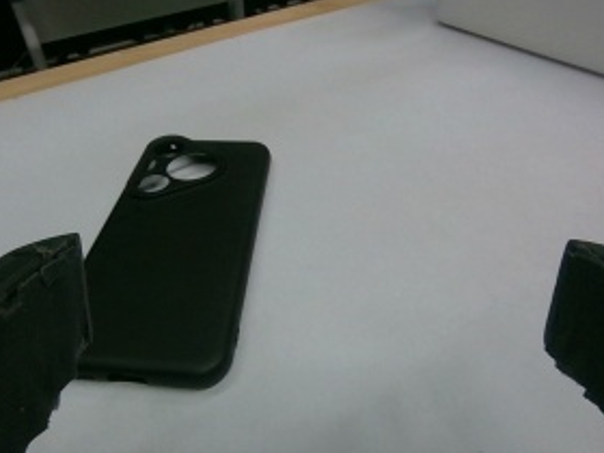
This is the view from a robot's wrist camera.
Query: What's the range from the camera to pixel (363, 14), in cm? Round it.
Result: 50 cm
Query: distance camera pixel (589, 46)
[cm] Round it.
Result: 37 cm
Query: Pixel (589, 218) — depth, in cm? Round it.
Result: 25 cm
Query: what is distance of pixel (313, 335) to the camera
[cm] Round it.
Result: 19 cm
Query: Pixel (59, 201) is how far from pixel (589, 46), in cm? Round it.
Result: 39 cm
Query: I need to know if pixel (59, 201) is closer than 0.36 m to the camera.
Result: yep
